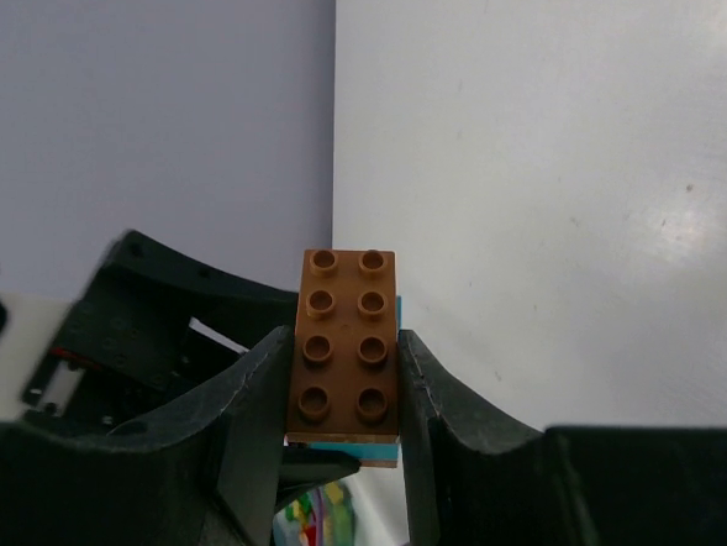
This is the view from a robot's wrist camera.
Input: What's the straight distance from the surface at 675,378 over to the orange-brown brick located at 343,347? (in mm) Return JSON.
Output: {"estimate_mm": 222}
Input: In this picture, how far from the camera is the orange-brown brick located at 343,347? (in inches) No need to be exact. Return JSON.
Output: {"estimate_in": 6}
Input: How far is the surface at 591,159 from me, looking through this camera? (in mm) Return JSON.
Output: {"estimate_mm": 297}
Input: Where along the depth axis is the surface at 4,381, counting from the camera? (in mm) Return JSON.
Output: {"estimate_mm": 186}
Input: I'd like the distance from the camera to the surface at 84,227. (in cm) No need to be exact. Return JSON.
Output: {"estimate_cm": 64}
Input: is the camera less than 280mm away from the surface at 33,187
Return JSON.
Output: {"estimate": false}
